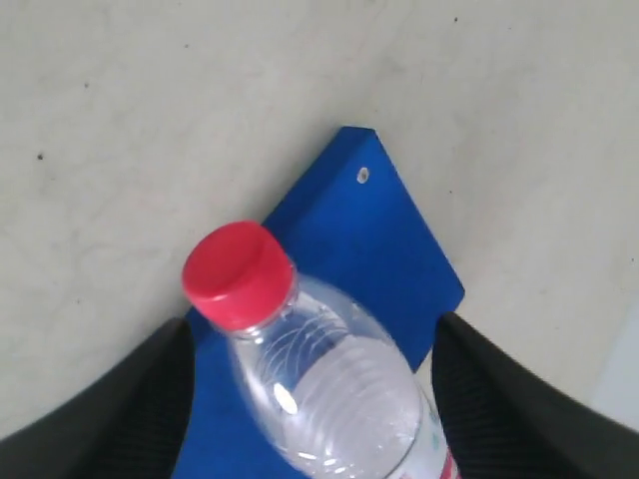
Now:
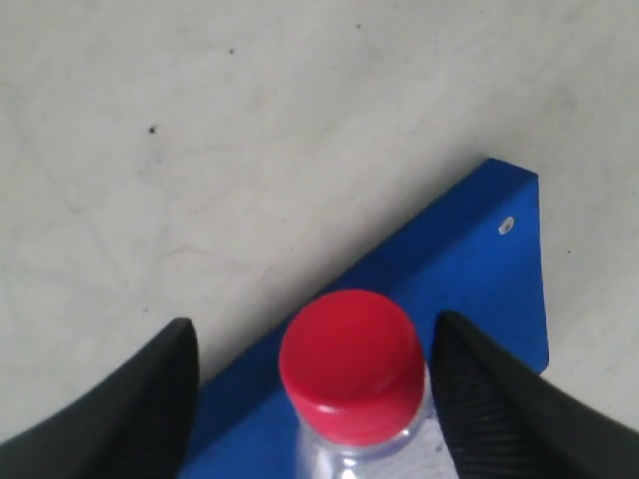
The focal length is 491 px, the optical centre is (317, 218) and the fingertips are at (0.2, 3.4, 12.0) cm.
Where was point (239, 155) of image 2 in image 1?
[118, 163]
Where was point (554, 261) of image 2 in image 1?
[440, 204]
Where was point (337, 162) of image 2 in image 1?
[206, 153]
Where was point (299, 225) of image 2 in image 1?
[189, 210]
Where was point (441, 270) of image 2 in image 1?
[317, 222]
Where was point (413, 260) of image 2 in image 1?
[292, 219]
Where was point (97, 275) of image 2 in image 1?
[28, 279]
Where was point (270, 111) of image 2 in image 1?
[133, 124]
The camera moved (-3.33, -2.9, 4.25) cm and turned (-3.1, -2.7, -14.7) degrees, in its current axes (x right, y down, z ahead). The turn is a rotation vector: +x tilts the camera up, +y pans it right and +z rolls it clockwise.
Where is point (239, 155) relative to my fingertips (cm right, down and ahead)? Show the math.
In image 1: (118, 163)
Lens distortion: small
Without the rotation = (118, 163) rotated by (3.1, 2.7, 14.7) degrees = (166, 92)
Disparity in x = 166 - 239 = -73 px
Pixels from centre = 166 - 317 = -151 px
Depth = (focal length * move right - pixels from centre * move ahead) / disparity = (491 * (-3.33) - (-151) * 4.25) / (-73) = (-1635.03 - (-641.75)) / (-73) = -993.28 / (-73) = 13.6 cm
Right of the camera = (x - centre x) * depth / focal length = (239 - 317) * 13.6 / 491 = -2.2 cm
Down from the camera = (y - centre y) * depth / focal length = (155 - 218) * 13.6 / 491 = -1.7 cm
Offset = (right, down, depth) - fingertips = (-2.2, -1.7, 13.6) - (0.2, 3.4, 12.0) = (-2.4, -5.1, 1.6) cm
Between the fingers? no
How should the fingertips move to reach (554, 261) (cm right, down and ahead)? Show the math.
In image 1: (440, 204)
Lens distortion: small
Without the rotation = (440, 204) rotated by (3.1, 2.7, 14.7) degrees = (468, 212)
Disparity in x = 468 - 554 = -86 px
Pixels from centre = 468 - 317 = 151 px
Depth = (focal length * move right - pixels from centre * move ahead) / disparity = (491 * (-3.33) - 151 * 4.25) / (-86) = (-1635.03 - 641.75) / (-86) = -2276.78 / (-86) = 26.5 cm
Right of the camera = (x - centre x) * depth / focal length = (554 - 317) * 26.5 / 491 = 12.8 cm
Down from the camera = (y - centre y) * depth / focal length = (261 - 218) * 26.5 / 491 = 2.3 cm
Offset = (right, down, depth) - fingertips = (12.8, 2.3, 26.5) - (0.2, 3.4, 12.0) = (12.6, -1.1, 14.5) cm
Between the fingers? no
